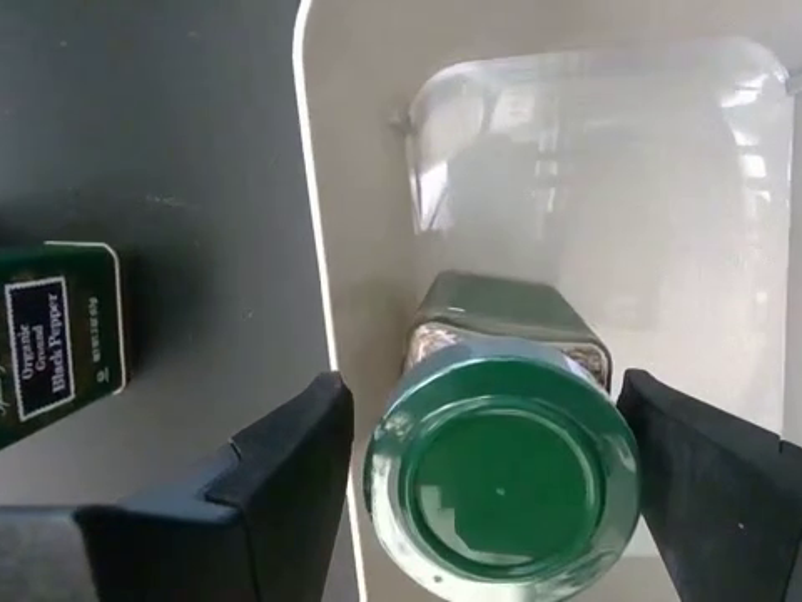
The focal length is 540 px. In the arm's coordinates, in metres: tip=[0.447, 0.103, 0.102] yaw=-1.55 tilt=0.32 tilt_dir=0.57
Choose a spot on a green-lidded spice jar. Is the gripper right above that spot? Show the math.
Green-lidded spice jar: pixel (10, 357)
Where the gripper would land: (482, 400)
Error right in the image ≈ -0.142 m
Error up in the image ≈ 0.001 m
Image right, in the arm's axes = (cos(yaw), sin(yaw)) = (cos(-1.55), sin(-1.55)) = (0.021, -1.000)
Image up, in the arm's axes = (-sin(yaw), cos(yaw)) = (1.000, 0.021)
Move = error right × image right + error up × image up = -0.142 × (0.021, -1.000) + 0.001 × (1.000, 0.021) = (-0.002, 0.142) m
Target = tip + move = (0.447, 0.103) + (-0.002, 0.142) = (0.445, 0.245) m
Length of the move = √((-0.002)² + 0.142²) = 0.142 m
Lined up (within 0.02 m)? 0.142 ≥ 0.02, so no
